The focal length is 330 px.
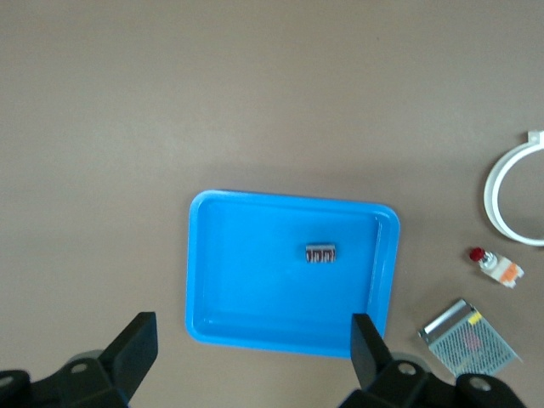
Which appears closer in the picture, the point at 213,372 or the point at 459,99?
the point at 459,99

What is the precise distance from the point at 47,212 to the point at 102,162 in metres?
0.134

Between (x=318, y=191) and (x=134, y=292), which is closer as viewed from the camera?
(x=318, y=191)

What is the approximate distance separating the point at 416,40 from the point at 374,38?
2.55 inches

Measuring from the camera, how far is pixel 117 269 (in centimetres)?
57.4

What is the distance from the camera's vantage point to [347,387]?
594mm

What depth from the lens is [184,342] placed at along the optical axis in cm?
59.1

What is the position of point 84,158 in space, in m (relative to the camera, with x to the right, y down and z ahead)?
(-0.317, -0.082, 0.546)

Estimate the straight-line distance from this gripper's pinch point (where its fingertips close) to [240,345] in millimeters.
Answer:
433

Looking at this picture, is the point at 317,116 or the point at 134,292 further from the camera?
the point at 134,292

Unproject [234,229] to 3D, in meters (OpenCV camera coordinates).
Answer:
(-0.068, 0.036, 0.553)

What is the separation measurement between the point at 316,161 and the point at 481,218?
0.287 metres

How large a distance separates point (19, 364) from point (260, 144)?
1.985 feet

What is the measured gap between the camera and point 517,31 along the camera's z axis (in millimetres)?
492

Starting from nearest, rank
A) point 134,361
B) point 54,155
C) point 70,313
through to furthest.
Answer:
point 134,361 → point 54,155 → point 70,313

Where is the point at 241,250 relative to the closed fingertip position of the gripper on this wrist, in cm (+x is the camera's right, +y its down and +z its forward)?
(-4.5, 1.0, 39.4)

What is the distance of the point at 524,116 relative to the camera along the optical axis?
50.9 centimetres

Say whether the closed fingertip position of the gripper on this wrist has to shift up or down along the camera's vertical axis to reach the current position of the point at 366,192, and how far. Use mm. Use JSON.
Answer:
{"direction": "up", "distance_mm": 87}

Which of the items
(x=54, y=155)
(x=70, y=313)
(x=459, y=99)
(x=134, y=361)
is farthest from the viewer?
(x=70, y=313)

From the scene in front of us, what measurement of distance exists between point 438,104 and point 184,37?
0.411 metres

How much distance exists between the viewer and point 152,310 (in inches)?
22.98

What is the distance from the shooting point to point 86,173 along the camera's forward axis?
1.803 feet

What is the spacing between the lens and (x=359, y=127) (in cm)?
52.2

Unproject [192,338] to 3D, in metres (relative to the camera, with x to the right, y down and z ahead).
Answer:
(-0.148, 0.235, 0.589)

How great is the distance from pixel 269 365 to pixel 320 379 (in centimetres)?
9.6

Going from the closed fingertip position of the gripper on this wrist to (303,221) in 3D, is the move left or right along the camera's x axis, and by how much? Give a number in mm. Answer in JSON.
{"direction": "right", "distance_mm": 57}

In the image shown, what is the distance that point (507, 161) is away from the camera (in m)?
0.499
